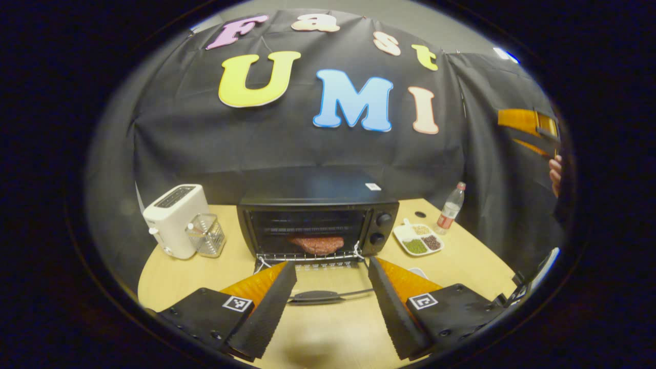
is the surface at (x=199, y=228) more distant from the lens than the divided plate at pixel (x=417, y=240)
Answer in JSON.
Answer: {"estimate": false}
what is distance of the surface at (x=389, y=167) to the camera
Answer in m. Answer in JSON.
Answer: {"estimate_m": 0.743}
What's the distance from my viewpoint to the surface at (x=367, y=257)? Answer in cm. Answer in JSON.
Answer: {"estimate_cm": 40.9}
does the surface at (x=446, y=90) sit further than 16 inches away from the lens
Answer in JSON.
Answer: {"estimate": true}
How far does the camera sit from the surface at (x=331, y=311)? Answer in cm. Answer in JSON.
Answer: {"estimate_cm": 24.6}
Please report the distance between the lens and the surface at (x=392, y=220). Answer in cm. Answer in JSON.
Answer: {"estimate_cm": 35.9}
